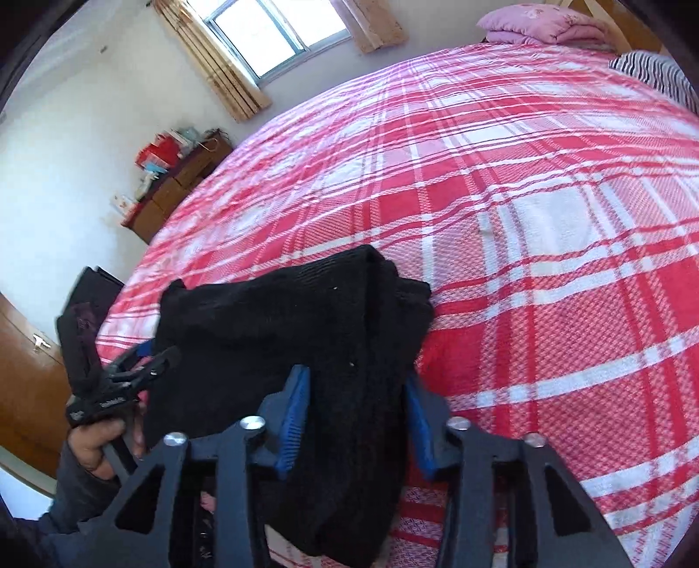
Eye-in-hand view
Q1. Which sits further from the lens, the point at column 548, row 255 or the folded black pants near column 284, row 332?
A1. The folded black pants near column 284, row 332.

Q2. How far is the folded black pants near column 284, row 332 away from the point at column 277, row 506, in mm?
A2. 88 mm.

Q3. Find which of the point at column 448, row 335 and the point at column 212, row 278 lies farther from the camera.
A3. The point at column 212, row 278.

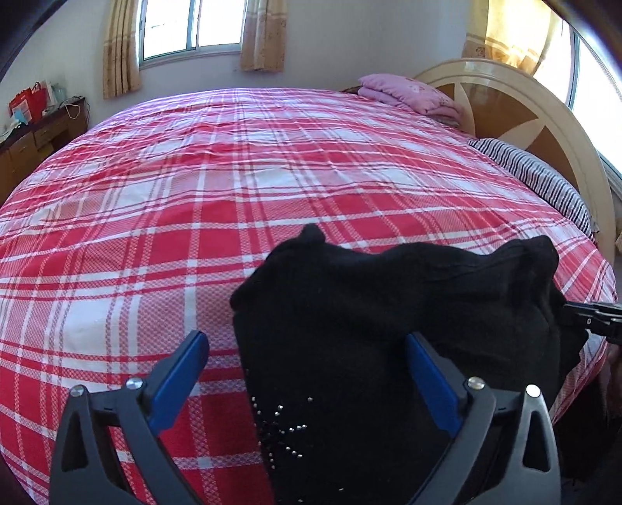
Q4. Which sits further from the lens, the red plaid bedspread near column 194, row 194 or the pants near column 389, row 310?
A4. The red plaid bedspread.

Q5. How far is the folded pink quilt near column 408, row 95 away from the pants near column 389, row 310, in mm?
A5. 1272 mm.

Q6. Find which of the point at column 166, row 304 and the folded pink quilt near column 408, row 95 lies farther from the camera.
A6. The folded pink quilt near column 408, row 95.

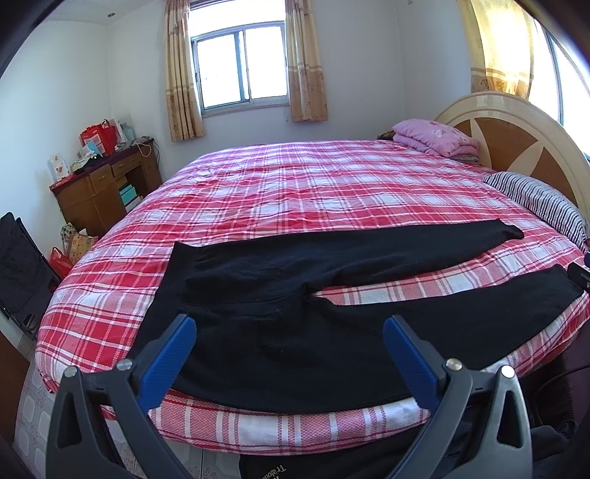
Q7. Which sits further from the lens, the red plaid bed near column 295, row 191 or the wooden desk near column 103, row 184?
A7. The wooden desk.

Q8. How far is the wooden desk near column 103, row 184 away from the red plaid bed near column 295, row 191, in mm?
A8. 1664 mm.

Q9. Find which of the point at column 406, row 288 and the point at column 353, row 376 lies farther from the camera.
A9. The point at column 406, row 288.

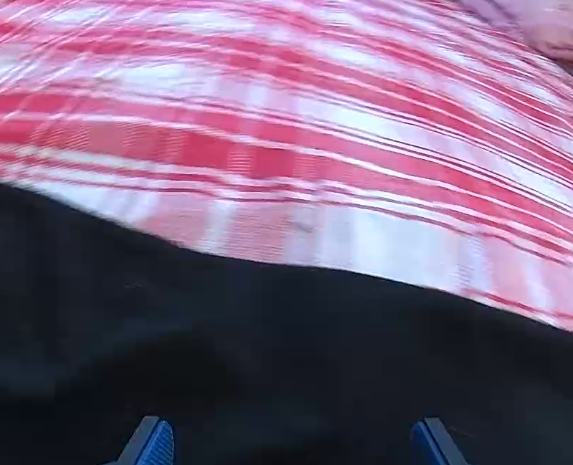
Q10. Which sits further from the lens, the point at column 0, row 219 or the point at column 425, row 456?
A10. The point at column 0, row 219.

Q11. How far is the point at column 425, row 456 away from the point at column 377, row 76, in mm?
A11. 402 mm.

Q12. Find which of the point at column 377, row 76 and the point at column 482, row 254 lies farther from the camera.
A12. The point at column 377, row 76.

